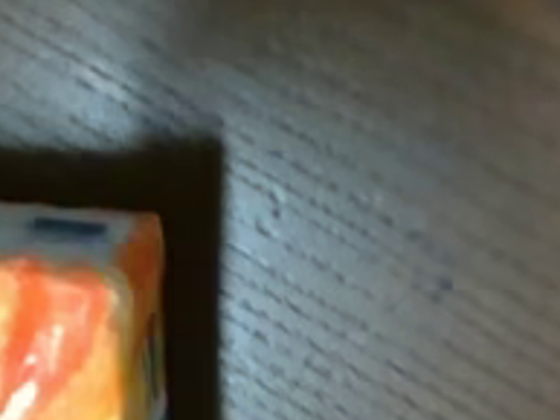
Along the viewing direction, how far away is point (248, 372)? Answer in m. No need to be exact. 0.15 metres
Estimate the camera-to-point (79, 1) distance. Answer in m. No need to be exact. 0.13 metres
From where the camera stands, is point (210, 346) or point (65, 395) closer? point (65, 395)
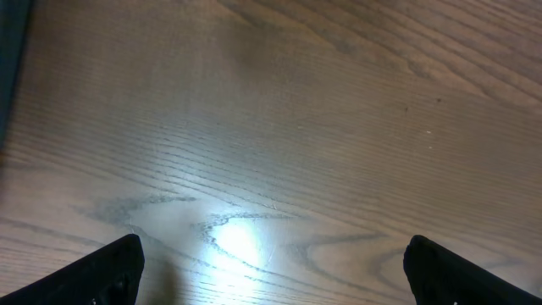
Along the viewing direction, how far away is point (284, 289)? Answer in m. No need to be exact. 0.32 metres
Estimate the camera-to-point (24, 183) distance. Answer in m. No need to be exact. 0.26 metres
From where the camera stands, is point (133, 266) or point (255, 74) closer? point (133, 266)
